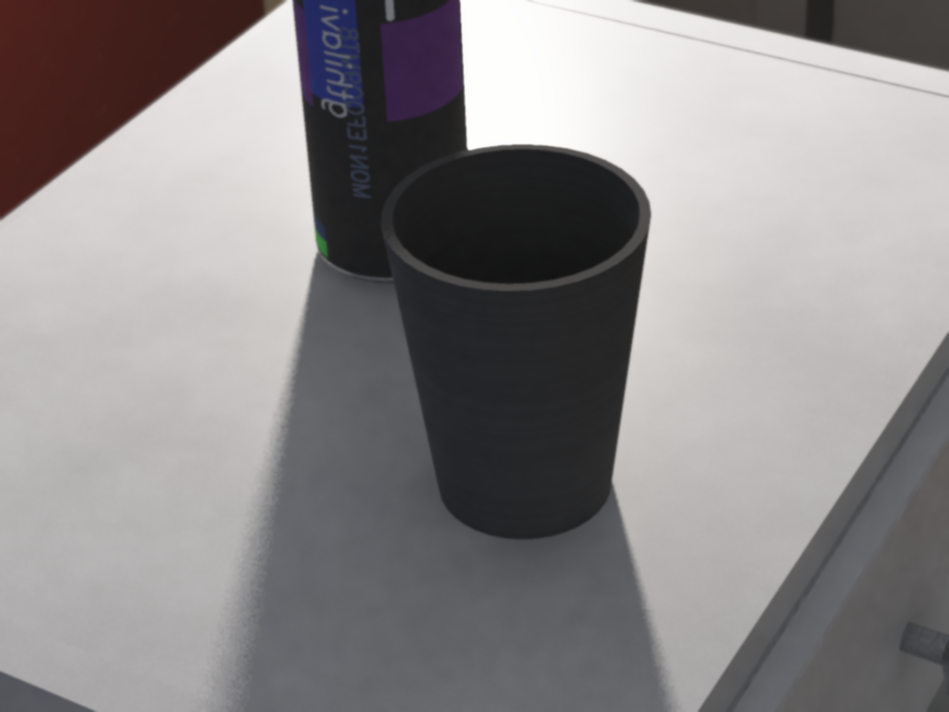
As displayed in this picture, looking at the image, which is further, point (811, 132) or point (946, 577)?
point (811, 132)

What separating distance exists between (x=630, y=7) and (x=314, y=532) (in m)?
0.330

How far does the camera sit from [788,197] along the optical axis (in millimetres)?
765

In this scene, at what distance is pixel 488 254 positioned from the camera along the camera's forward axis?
0.633m

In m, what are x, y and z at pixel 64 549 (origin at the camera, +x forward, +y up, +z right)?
(0.631, -0.055, -0.117)

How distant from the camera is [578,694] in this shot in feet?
1.892

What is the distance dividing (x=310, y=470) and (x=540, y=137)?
200 mm

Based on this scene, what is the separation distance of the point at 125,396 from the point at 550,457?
0.155m

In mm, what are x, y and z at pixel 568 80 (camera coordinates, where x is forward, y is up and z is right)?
(836, 104, 36)

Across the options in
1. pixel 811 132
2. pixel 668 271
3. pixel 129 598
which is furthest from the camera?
pixel 811 132

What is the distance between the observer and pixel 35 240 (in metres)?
0.761

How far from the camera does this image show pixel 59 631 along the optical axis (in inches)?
23.77

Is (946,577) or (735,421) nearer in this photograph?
(735,421)

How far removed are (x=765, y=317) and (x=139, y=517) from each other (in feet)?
0.690

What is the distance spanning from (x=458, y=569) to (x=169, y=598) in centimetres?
8.1

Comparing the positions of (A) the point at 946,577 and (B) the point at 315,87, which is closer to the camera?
(B) the point at 315,87

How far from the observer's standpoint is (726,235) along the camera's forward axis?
0.747 metres

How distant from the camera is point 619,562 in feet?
2.026

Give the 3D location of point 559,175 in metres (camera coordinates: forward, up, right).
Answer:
(0.619, 0.051, 0.024)

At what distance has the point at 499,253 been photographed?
633mm

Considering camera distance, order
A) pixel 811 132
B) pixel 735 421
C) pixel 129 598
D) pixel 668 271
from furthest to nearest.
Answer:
pixel 811 132
pixel 668 271
pixel 735 421
pixel 129 598

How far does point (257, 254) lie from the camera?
2.457 feet

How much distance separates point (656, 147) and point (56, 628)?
0.301 m
